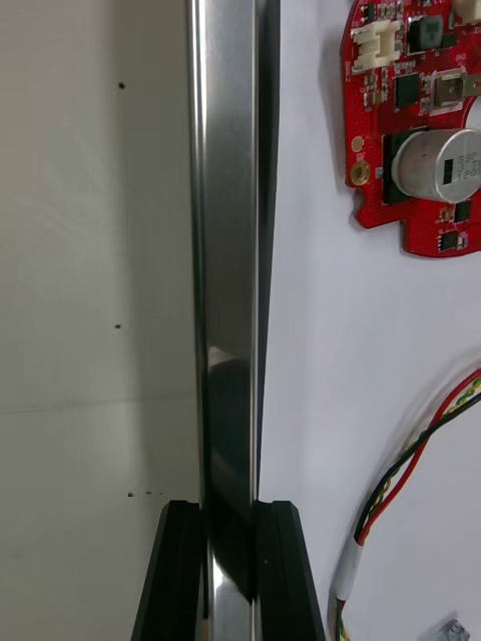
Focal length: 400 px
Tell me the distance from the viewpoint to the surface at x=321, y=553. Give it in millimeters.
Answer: 163 mm.
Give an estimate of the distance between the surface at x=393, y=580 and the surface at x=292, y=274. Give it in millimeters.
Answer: 153 mm.
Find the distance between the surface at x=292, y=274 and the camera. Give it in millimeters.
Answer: 126 mm.
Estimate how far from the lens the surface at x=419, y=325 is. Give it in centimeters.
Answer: 14.3 cm.
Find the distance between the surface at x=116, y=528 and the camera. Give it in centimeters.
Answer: 13.7 cm.
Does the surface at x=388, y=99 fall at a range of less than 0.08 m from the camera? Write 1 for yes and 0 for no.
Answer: 0
